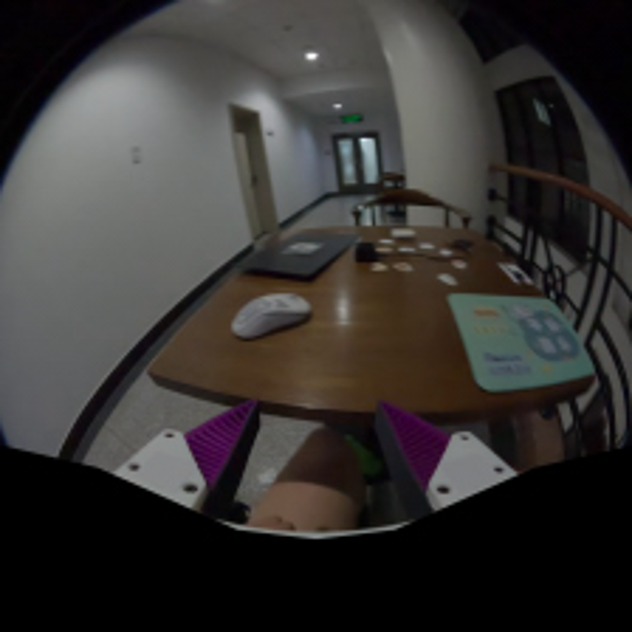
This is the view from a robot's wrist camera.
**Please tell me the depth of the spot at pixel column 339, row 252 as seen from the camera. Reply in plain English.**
About 550 mm from the camera.

